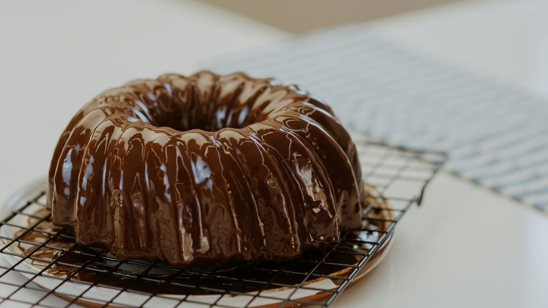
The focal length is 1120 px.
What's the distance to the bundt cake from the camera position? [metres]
It's about 0.779 metres away.
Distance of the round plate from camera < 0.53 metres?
no
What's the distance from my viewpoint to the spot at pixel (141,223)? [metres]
Around 0.778 metres.
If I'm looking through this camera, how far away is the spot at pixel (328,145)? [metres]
0.844 metres from the camera.
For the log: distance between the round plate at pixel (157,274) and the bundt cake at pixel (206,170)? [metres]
Approximately 0.084 metres.
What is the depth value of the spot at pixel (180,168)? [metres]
The spot at pixel (180,168) sits about 0.778 metres away.
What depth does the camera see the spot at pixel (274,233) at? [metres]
Roughly 0.794 metres from the viewpoint.
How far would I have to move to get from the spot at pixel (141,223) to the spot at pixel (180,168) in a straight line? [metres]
It comes to 0.047 metres.
